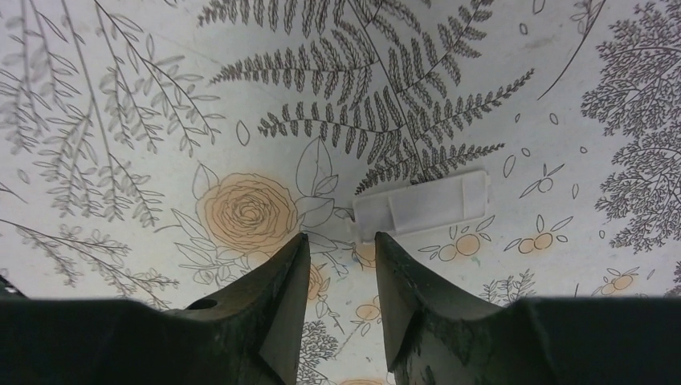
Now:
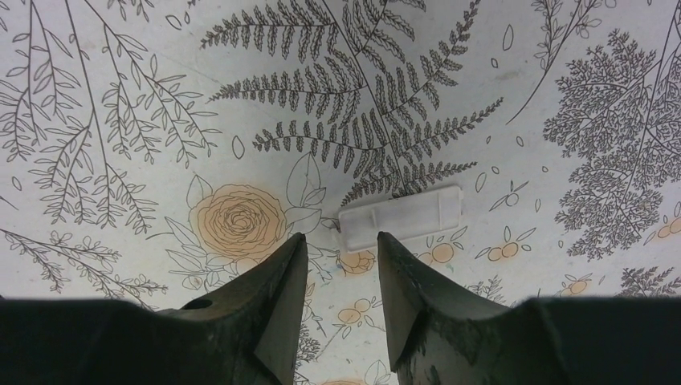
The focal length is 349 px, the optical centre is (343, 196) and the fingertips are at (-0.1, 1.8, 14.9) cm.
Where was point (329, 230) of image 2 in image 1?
[343, 221]
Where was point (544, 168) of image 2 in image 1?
[582, 148]
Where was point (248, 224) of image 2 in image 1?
[257, 216]
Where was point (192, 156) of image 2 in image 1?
[195, 144]
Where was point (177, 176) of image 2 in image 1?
[182, 165]
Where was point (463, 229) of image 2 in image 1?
[490, 219]
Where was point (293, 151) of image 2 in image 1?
[301, 135]
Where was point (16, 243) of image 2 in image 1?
[28, 237]
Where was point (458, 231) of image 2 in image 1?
[484, 221]
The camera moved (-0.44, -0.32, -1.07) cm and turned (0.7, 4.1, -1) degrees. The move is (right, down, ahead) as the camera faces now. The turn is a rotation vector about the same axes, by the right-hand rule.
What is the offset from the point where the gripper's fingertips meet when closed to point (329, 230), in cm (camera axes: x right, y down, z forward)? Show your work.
Same point in image 1: (343, 221)
Lens distortion: small
Without the rotation = (343, 221) rotated by (-0.7, -4.1, 1) degrees = (317, 225)
Parallax in x = 317 - 329 = -12 px
Pixels from centre = 317 - 343 = -26 px
Depth = (focal length * move right - pixels from centre * move ahead) / parallax = (349 * (-0.44) - (-26) * (-1.07)) / (-12) = (-153.56 - 27.82) / (-12) = -181.38 / (-12) = 15.1 cm
Right of the camera = (x - centre x) * depth / focal length = (329 - 343) * 15.1 / 349 = -0.6 cm
Down from the camera = (y - centre y) * depth / focal length = (230 - 196) * 15.1 / 349 = 1.5 cm
Offset = (right, down, depth) - fingertips = (-0.6, 1.5, 15.1) - (-0.1, 1.8, 14.9) = (-0.5, -0.3, 0.2) cm
Between the fingers? yes
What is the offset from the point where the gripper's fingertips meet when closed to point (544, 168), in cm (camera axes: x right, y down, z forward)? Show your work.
Same point in image 1: (582, 148)
Lens distortion: small
Without the rotation = (582, 148) rotated by (-0.7, -4.1, 1) degrees = (547, 158)
Parallax in y = 158 - 168 = -10 px
Pixels from centre = 158 - 196 = -38 px
Depth = (focal length * move down - pixels from centre * move ahead) / parallax = (349 * (-0.32) - (-38) * (-1.07)) / (-10) = (-111.68 - 40.66) / (-10) = -152.34 / (-10) = 15.2 cm
Right of the camera = (x - centre x) * depth / focal length = (544 - 343) * 15.2 / 349 = 8.8 cm
Down from the camera = (y - centre y) * depth / focal length = (168 - 196) * 15.2 / 349 = -1.2 cm
Offset = (right, down, depth) - fingertips = (8.8, -1.2, 15.2) - (-0.1, 1.8, 14.9) = (8.9, -3.0, 0.3) cm
Between the fingers? no
